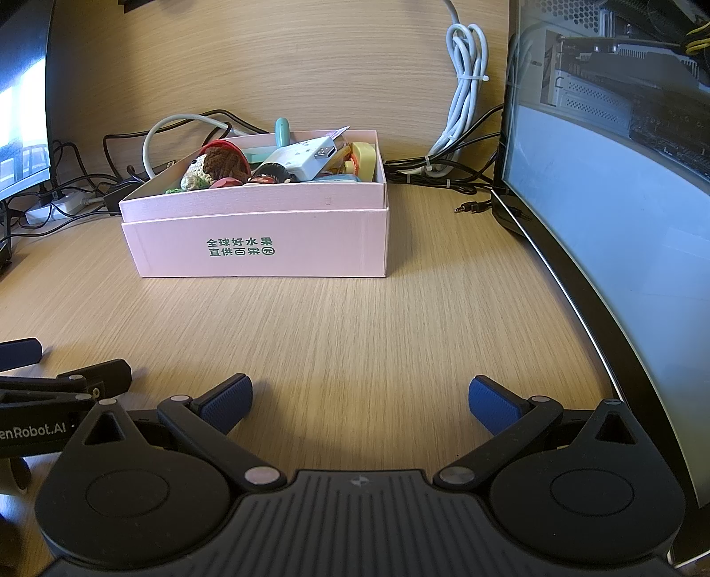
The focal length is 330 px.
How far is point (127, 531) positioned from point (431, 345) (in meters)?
0.175

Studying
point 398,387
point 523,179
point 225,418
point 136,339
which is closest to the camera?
point 225,418

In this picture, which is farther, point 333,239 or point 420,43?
point 420,43

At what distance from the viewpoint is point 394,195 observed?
36.2 centimetres

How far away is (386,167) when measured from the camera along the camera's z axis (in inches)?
15.15

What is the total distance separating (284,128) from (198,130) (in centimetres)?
14.7

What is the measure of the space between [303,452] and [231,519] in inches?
3.84

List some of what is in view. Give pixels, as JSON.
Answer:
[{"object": "bundled white cable", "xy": [466, 80]}]

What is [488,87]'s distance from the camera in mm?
316

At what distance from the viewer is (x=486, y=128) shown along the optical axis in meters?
0.341

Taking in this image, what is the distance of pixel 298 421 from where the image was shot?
0.151 metres

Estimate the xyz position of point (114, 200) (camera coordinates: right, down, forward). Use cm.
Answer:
(-32.7, -13.8, 34.9)

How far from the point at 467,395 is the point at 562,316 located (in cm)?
10.6

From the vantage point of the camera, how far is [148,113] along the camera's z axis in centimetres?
35.5

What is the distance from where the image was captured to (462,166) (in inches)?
14.20

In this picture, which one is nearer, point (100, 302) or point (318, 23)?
point (100, 302)

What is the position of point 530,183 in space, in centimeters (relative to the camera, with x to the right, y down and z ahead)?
(14.6, -10.3, 25.1)

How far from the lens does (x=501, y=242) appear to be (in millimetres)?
285
